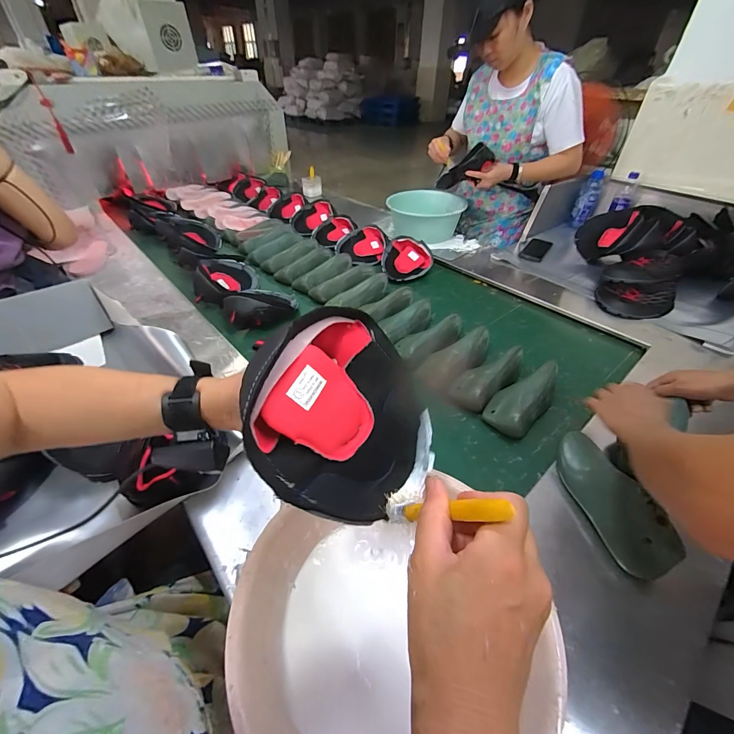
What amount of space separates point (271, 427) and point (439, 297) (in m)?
0.939

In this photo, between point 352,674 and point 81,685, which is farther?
point 352,674

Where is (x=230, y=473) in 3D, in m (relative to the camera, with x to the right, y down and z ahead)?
(-0.231, 0.179, 0.580)

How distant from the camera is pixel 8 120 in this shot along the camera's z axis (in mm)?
1361

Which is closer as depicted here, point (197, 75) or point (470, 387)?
point (470, 387)

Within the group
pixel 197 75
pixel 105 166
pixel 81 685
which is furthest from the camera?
pixel 197 75

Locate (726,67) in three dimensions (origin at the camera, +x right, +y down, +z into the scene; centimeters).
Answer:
(119.5, -99.7, 114.2)

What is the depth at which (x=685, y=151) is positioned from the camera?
3.886 feet

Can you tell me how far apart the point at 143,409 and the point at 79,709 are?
22.0 cm

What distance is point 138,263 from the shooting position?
4.069 feet

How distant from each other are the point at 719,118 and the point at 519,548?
5.382 feet

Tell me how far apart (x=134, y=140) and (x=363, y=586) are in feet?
6.900

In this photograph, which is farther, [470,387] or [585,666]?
[470,387]

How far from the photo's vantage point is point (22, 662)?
18.6 cm

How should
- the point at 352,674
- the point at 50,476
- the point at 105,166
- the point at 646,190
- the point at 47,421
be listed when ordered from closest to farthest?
1. the point at 47,421
2. the point at 352,674
3. the point at 50,476
4. the point at 646,190
5. the point at 105,166

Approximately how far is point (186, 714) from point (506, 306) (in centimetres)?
108.3

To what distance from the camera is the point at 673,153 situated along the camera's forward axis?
1216 millimetres

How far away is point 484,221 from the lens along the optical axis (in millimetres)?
1431

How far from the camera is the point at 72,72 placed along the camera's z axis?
1462 mm

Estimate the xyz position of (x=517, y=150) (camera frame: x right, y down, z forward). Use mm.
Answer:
(555, -799, 1268)

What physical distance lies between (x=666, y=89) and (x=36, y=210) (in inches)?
76.12

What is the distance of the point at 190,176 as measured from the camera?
74.49 inches

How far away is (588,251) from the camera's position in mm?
1217
